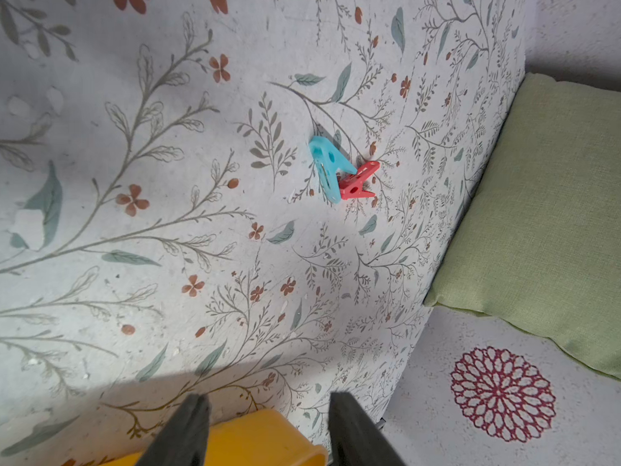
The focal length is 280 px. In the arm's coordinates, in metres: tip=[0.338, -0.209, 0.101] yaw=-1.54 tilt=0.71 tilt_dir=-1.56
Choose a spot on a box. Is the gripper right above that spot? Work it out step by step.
Box: pixel (311, 452)
Spot straight below the gripper: (163, 279)
Error right in the image: about 0.068 m
Error up in the image: about -0.159 m
Image right, in the arm's axes = (cos(yaw), sin(yaw)) = (cos(-1.54), sin(-1.54)) = (0.031, -1.000)
Image up, in the arm's axes = (-sin(yaw), cos(yaw)) = (1.000, 0.031)
Move = error right * image right + error up * image up = 0.068 * (0.031, -1.000) + (-0.159) * (1.000, 0.031) = (-0.157, -0.073) m
Goal = tip + move = (0.338, -0.209) + (-0.157, -0.073) = (0.181, -0.282) m
Length of the move = sqrt((-0.157)^2 + (-0.073)^2) = 0.173 m
Lined up (within 0.02 m)? 0.173 >= 0.02, so no
